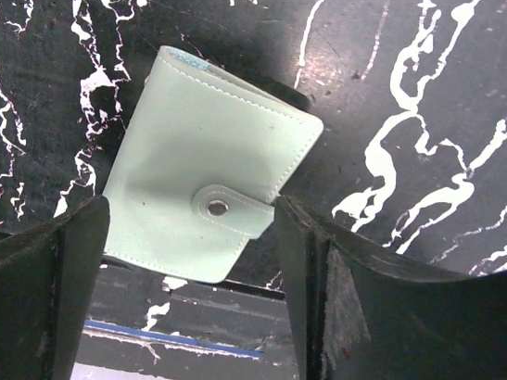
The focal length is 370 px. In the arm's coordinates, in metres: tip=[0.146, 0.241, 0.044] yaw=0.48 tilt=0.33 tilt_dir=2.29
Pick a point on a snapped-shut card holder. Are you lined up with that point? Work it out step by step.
Snapped-shut card holder: pixel (210, 176)
Where the gripper would land: (194, 181)
Gap right in the image ≈ 0.007 m
Gap up in the image ≈ 0.003 m
Image right, in the arm's axes = (cos(yaw), sin(yaw)) = (cos(0.48), sin(0.48)) = (0.887, 0.462)
Image up, in the arm's axes = (-sin(yaw), cos(yaw)) = (-0.462, 0.887)
Move = gap right × image right + gap up × image up = 0.007 × (0.887, 0.462) + 0.003 × (-0.462, 0.887) = (0.005, 0.006) m
Goal = tip + move = (0.146, 0.241) + (0.005, 0.006) = (0.151, 0.247) m
Distance to move = √(0.005² + 0.006²) = 0.008 m
Lined up (within 0.02 m)? 0.008 < 0.02, so yes
